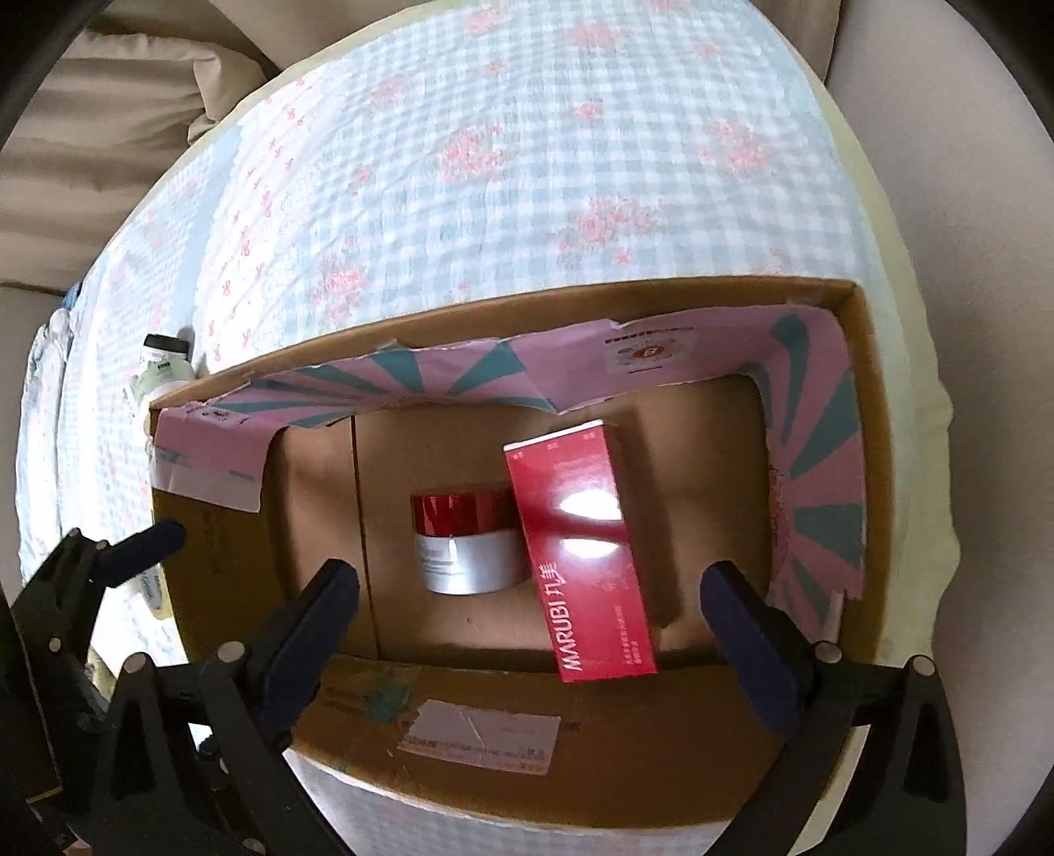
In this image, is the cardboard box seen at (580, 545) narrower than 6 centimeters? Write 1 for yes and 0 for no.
1
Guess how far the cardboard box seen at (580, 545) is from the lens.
Along the camera's viewing axis, the cardboard box seen at (580, 545) is 14.5 centimeters out.
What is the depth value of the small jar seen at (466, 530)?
In camera coordinates, the small jar seen at (466, 530) has a depth of 15.3 centimeters.
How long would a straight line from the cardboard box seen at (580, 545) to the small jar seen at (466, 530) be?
A straight line from the cardboard box seen at (580, 545) to the small jar seen at (466, 530) would be 4.4 centimeters long.
